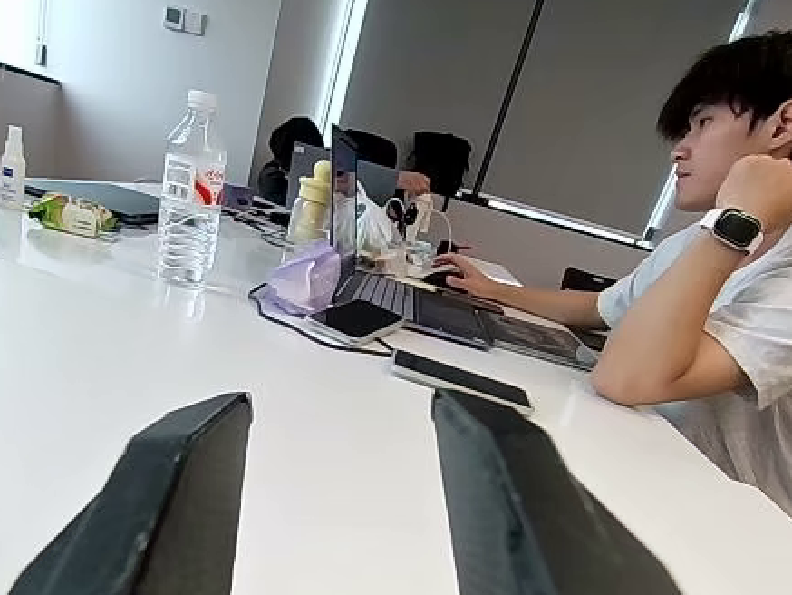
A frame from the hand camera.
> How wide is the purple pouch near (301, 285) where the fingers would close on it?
10.0 cm
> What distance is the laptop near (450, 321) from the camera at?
87.7 cm
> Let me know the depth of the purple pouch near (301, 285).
69.5 cm
